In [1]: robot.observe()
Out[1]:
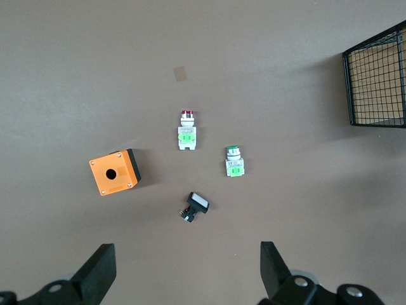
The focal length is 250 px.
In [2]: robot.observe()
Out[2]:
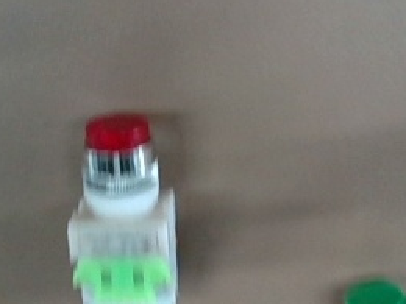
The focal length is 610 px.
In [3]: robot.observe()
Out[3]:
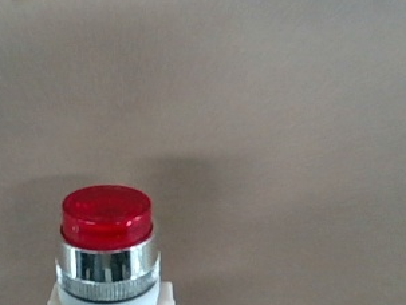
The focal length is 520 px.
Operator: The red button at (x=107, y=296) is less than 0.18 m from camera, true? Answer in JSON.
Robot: {"result": true}
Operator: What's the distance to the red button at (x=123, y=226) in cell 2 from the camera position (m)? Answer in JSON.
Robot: {"result_m": 0.218}
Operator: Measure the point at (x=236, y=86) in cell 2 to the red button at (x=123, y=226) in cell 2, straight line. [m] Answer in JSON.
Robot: {"result_m": 0.065}
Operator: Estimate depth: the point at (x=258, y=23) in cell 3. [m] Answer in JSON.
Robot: {"result_m": 0.151}
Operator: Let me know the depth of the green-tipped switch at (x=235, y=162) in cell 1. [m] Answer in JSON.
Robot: {"result_m": 0.523}
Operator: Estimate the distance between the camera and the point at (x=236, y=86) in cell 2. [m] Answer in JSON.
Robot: {"result_m": 0.223}
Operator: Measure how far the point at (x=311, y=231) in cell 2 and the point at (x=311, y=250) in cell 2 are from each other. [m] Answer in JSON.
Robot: {"result_m": 0.008}
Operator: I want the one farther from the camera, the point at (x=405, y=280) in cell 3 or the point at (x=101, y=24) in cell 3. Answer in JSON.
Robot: {"result": "point at (x=405, y=280) in cell 3"}
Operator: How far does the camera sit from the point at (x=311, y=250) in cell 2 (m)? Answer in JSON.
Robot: {"result_m": 0.247}
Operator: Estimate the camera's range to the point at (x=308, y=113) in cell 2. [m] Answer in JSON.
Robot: {"result_m": 0.225}
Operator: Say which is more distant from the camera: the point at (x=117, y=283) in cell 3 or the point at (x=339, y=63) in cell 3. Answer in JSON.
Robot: {"result": "point at (x=339, y=63) in cell 3"}
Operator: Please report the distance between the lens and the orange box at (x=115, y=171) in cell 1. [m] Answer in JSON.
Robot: {"result_m": 0.506}
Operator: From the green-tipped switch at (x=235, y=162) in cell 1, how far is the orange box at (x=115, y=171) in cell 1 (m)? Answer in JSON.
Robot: {"result_m": 0.249}
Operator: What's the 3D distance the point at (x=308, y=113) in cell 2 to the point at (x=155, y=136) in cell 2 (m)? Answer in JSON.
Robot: {"result_m": 0.058}
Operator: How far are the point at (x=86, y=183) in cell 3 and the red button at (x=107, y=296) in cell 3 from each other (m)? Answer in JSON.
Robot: {"result_m": 0.045}
